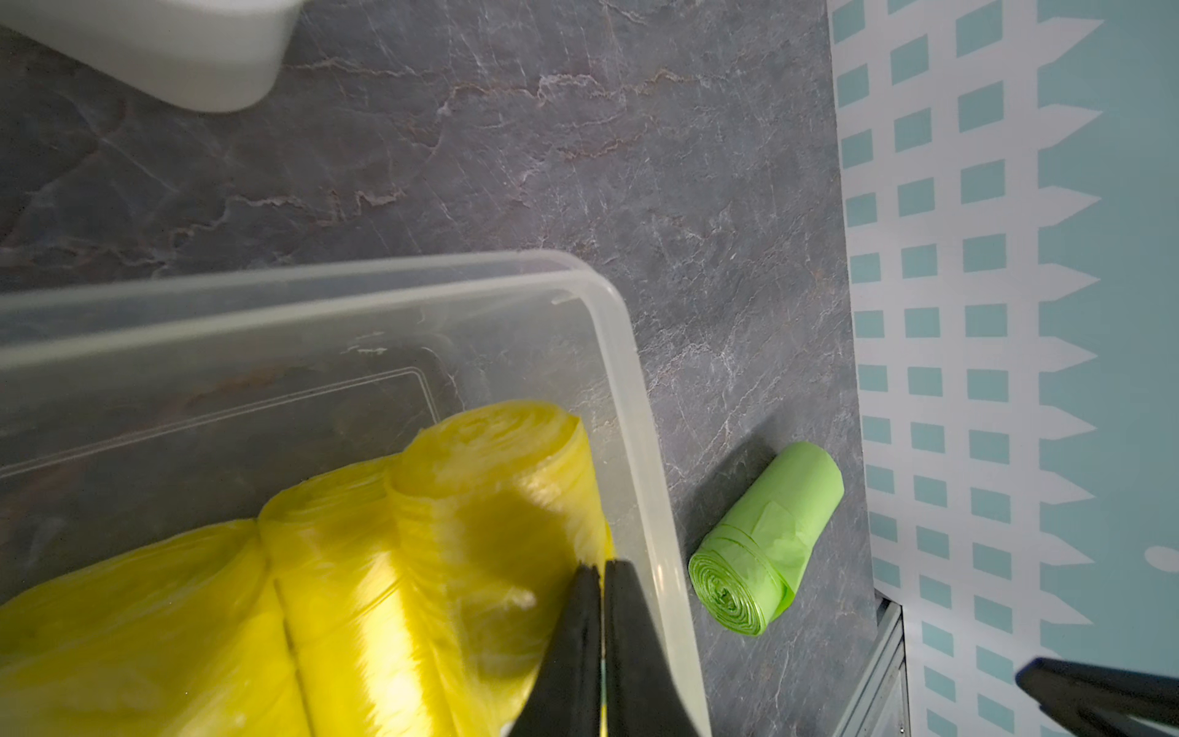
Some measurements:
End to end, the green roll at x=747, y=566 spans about 13 centimetres.
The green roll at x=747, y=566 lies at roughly 23 centimetres from the camera.
